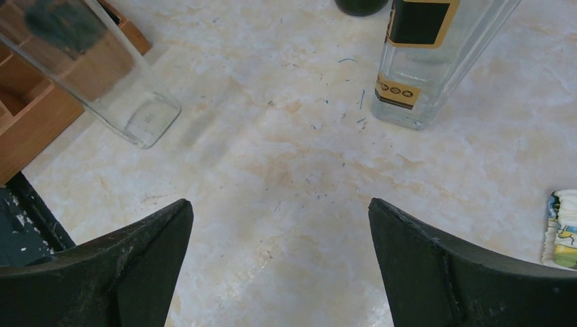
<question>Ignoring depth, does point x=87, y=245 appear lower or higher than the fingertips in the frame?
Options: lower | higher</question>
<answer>lower</answer>
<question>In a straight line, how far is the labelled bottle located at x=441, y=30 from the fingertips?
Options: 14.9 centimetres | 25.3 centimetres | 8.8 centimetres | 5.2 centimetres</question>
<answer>14.9 centimetres</answer>
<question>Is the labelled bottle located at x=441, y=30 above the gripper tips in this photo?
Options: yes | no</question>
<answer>yes</answer>
